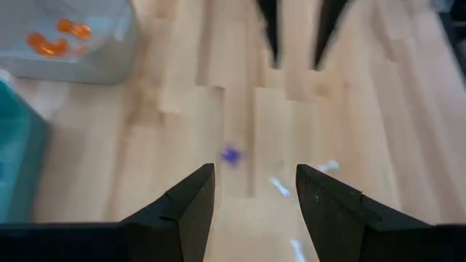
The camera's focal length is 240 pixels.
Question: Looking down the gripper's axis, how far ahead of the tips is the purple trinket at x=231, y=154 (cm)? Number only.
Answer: 17.7

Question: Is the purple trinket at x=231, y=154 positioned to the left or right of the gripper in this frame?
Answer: left

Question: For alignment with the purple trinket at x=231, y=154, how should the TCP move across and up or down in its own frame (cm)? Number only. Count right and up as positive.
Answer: (-1.6, -7.3)

